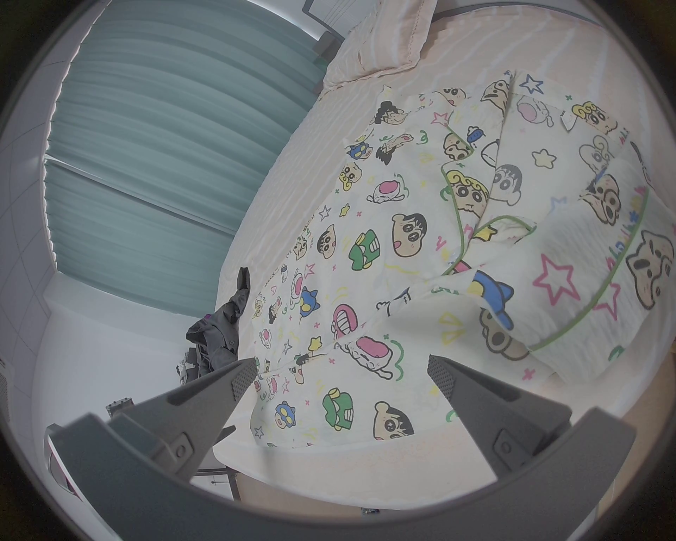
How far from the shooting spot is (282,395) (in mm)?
232

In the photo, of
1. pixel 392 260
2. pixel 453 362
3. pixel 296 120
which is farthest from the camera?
pixel 296 120

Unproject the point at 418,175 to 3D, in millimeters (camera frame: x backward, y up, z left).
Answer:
(-173, 102, -87)

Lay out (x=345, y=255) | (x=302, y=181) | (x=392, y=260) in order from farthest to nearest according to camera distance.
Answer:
(x=302, y=181)
(x=345, y=255)
(x=392, y=260)

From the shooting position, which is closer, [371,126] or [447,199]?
[447,199]

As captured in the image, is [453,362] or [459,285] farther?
[459,285]

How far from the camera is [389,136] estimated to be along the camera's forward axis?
22.2cm

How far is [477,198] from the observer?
0.121m

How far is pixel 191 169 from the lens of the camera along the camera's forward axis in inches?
42.60

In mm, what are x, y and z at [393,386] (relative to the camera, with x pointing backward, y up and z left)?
(-128, -93, -45)

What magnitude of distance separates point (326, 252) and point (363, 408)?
0.204 metres

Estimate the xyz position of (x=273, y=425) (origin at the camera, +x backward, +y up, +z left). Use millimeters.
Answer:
(-229, -249, 103)

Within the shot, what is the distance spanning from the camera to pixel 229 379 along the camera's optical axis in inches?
2.53

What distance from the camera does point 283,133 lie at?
1169 mm

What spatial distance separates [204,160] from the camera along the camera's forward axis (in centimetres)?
108.2

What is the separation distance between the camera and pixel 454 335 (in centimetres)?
10.8

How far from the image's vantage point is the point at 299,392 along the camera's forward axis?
0.209m

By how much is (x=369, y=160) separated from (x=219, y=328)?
626 mm

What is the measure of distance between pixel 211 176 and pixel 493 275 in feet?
5.716

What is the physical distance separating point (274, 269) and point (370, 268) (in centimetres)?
29.3

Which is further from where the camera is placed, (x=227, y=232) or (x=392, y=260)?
(x=227, y=232)

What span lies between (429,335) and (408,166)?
18.2 cm

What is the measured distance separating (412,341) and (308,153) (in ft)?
1.993
